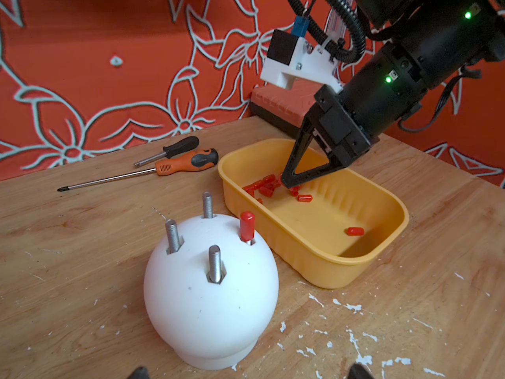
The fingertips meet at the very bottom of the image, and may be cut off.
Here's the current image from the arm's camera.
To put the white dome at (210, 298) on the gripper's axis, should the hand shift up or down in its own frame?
Move down.
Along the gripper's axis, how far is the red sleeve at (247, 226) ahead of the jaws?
About 11.7 centimetres along the axis.
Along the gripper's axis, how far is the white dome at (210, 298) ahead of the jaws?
About 8.1 centimetres along the axis.
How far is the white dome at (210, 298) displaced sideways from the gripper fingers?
Should be 2.5 centimetres to the left.
